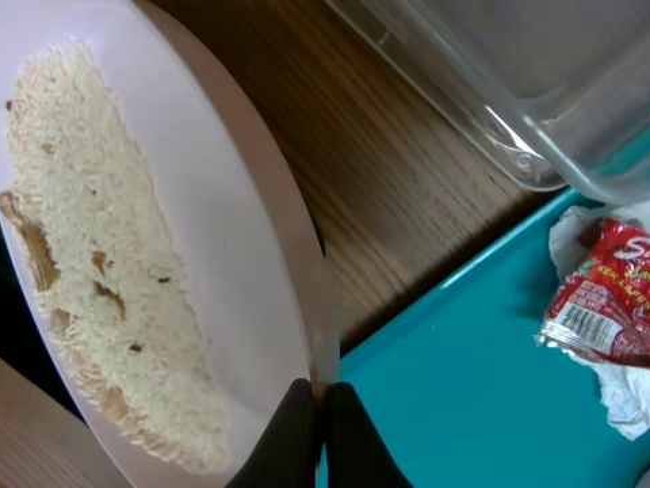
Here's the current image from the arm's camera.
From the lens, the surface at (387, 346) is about 26.1 cm away.
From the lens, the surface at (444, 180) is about 23.7 cm away.
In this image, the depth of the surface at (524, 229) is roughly 22.3 cm.
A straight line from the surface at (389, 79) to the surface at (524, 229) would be 10.3 cm long.
